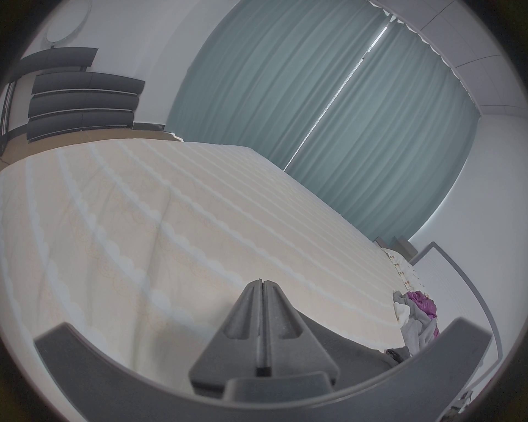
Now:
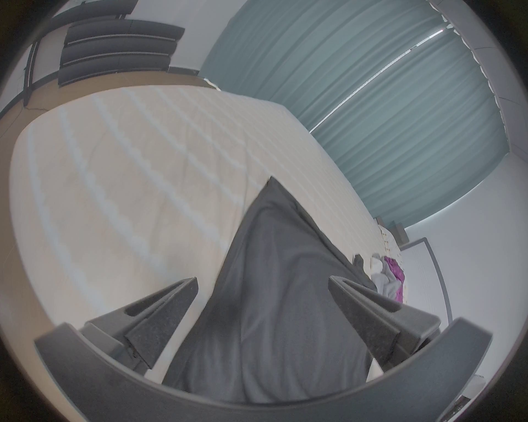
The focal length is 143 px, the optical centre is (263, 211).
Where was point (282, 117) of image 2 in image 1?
[247, 159]
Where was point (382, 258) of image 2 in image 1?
[406, 297]
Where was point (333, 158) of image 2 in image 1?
[315, 191]
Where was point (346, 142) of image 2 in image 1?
[324, 170]
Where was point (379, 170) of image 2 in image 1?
[366, 190]
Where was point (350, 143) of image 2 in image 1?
[329, 170]
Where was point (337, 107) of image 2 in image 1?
[306, 136]
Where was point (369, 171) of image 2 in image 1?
[357, 193]
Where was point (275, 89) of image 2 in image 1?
[240, 131]
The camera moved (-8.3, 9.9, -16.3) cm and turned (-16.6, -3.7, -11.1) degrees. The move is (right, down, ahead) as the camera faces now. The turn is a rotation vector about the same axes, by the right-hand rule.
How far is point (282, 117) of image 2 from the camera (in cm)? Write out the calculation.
Match in image 1: (247, 159)
Lens distortion: too large to triangulate
Depth ≈ 77.8 cm
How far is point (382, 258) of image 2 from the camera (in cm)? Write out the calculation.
Match in image 1: (406, 297)
Lens distortion: too large to triangulate
Depth ≈ 60.8 cm
